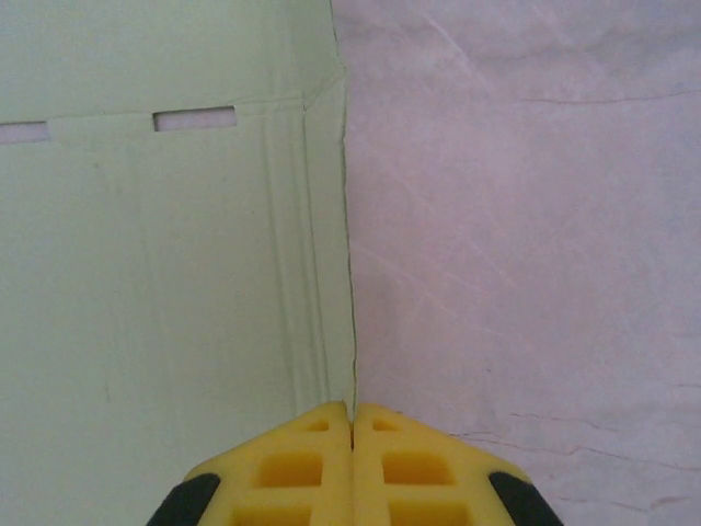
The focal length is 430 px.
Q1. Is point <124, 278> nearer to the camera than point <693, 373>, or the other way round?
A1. Point <124, 278> is the nearer one.

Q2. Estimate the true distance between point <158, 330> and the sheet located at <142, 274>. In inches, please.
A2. Straight line: 0.6 inches.

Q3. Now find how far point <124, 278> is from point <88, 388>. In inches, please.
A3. Close to 1.2 inches.

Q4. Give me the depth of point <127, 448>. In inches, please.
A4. About 4.6 inches from the camera.

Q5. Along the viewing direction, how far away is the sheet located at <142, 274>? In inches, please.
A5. 4.3 inches.

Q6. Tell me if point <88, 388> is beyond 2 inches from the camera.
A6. Yes.

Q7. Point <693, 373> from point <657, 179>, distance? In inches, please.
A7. Just about 2.4 inches.

